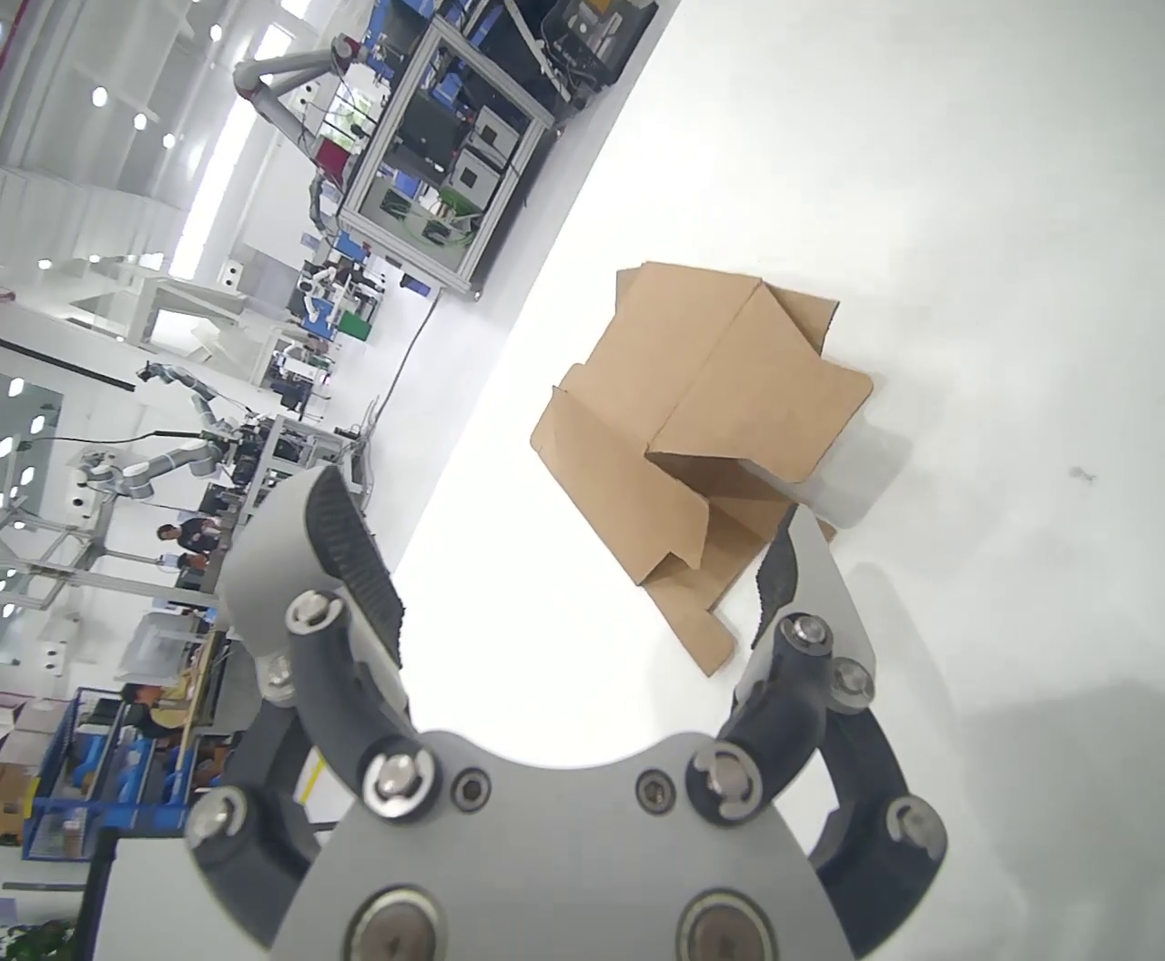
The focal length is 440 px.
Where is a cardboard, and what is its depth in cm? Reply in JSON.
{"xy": [705, 375], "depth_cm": 16.8}
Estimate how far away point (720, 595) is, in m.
0.19
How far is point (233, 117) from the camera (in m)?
4.73
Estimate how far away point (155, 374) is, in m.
3.04
